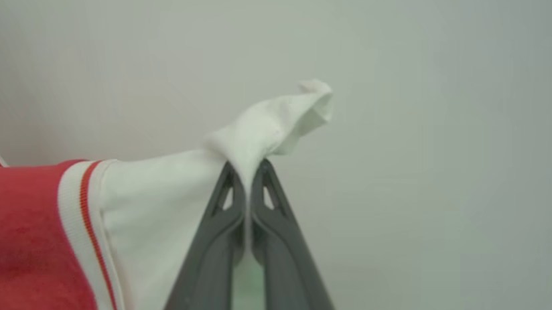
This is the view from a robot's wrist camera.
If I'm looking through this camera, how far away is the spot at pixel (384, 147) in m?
0.261 m

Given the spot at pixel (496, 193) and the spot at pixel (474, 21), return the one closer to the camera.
the spot at pixel (474, 21)

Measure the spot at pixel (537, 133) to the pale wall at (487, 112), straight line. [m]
0.039 m

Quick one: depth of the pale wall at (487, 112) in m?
0.240 m

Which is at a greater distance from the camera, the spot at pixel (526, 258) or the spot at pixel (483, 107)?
the spot at pixel (526, 258)

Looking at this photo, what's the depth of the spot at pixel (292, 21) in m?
0.232 m

